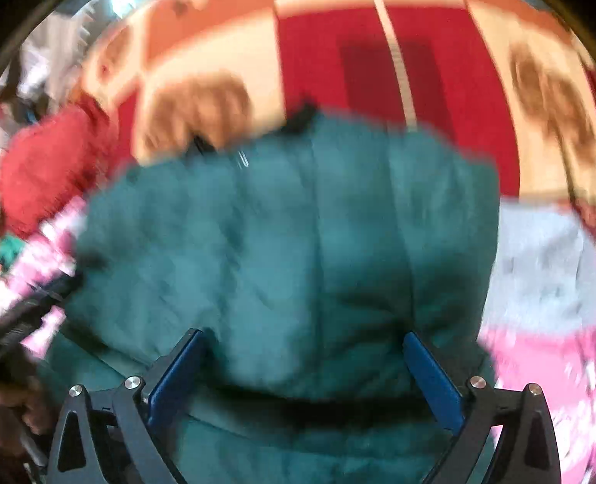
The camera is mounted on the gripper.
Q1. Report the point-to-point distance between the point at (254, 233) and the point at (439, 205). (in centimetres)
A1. 10.7 cm

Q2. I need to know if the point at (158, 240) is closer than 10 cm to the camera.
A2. no

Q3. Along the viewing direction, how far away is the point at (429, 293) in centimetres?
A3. 10.8 cm

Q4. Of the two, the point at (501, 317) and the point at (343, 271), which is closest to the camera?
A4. the point at (343, 271)

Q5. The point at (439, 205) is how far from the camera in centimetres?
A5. 12.0 cm

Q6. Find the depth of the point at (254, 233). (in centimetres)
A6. 12.7 cm

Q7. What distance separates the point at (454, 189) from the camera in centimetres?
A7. 12.2 cm

